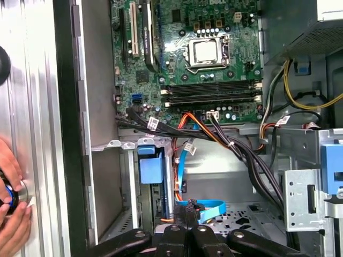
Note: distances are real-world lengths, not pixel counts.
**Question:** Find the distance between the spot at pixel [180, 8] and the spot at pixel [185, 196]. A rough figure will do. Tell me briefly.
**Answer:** They're about 0.32 m apart.

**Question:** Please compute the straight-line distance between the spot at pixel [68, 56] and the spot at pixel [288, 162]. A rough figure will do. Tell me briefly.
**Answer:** It's about 0.30 m.

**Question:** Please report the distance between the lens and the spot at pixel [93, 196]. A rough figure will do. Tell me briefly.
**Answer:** About 0.22 m from the camera.

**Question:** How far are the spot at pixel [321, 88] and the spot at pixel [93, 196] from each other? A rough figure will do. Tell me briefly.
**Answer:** That's roughly 0.38 m.

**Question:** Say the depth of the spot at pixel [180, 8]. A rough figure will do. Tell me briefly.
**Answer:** Approximately 0.35 m.

